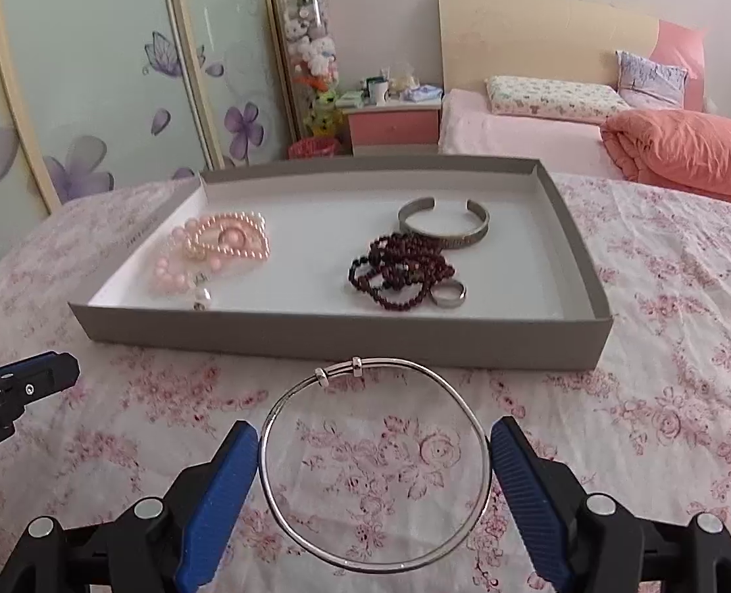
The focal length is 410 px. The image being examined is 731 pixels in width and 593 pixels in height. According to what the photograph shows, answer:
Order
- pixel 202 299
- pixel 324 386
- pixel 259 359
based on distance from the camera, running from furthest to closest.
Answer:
pixel 202 299, pixel 259 359, pixel 324 386

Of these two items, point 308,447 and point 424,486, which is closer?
point 424,486

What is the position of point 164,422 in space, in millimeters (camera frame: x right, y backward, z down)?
(-106, -187, 64)

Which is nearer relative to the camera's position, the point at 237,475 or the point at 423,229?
the point at 237,475

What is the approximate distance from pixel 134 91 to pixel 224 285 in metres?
1.251

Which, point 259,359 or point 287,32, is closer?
point 259,359

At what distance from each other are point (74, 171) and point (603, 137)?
174.9 cm

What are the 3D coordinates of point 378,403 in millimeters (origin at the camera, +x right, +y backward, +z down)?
(6, -184, 49)

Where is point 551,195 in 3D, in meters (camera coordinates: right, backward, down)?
(0.138, -0.274, -0.077)

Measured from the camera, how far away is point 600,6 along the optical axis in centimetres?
140.3

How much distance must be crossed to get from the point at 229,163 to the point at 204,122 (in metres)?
0.247

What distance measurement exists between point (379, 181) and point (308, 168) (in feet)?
0.223

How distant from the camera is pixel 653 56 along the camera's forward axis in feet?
4.738

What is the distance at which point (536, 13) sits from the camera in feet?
5.036

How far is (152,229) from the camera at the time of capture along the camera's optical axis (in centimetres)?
31.7

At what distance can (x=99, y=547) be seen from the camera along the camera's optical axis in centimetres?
5.9

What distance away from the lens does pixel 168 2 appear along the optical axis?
3.581 ft

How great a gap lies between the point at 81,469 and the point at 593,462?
25.3 cm

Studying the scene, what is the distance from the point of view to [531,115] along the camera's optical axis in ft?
4.900

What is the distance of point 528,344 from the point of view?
0.569 feet

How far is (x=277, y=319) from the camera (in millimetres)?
191

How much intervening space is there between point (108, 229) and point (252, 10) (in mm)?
1863

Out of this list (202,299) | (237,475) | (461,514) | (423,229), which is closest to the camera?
(237,475)
